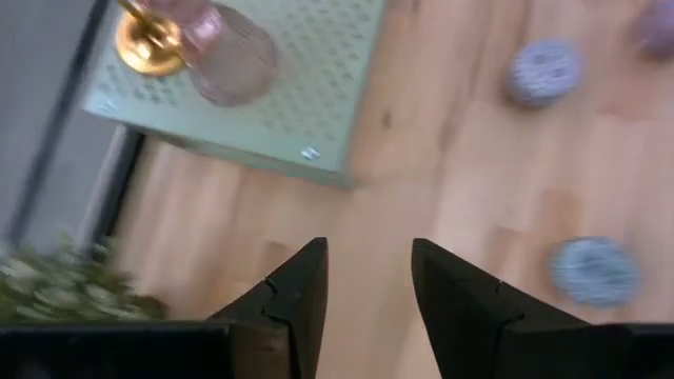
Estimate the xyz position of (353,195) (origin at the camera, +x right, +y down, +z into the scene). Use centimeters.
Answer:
(1.5, 0.2, 37.9)

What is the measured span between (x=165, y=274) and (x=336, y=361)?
0.214 m

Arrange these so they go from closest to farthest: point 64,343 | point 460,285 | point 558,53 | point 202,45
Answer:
1. point 64,343
2. point 460,285
3. point 202,45
4. point 558,53

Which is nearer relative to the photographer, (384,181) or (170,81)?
(170,81)

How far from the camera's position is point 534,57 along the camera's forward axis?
0.340 metres

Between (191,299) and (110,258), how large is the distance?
0.351ft

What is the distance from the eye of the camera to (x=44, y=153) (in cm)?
140.2

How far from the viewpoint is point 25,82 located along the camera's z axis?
4.852ft

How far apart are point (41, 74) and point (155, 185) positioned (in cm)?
160.7

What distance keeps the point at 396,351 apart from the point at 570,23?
414 mm

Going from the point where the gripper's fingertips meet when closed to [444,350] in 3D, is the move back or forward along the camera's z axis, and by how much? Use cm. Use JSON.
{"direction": "back", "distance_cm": 2.8}

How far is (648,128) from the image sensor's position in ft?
1.176

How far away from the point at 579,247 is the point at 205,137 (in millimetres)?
340

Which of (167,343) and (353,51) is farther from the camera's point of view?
(353,51)

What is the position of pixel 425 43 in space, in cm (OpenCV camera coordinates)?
(10.1, -17.7, 40.1)

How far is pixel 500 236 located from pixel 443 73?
0.194 meters

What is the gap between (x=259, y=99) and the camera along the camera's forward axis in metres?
0.259

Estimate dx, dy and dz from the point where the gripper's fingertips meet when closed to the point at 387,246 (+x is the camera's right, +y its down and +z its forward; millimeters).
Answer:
(40, 39, 257)

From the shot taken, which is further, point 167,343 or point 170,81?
point 170,81

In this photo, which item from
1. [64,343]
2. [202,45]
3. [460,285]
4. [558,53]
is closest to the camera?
[64,343]

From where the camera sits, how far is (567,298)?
33.9 centimetres

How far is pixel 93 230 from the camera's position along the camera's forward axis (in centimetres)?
39.0

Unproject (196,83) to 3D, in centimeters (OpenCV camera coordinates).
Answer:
(-11.1, -8.5, 26.2)

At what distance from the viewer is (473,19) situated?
400 millimetres

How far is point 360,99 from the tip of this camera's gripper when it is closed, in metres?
0.172

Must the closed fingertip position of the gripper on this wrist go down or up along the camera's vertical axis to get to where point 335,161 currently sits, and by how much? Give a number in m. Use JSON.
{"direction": "up", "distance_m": 0.042}

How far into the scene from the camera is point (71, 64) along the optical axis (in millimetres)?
1468
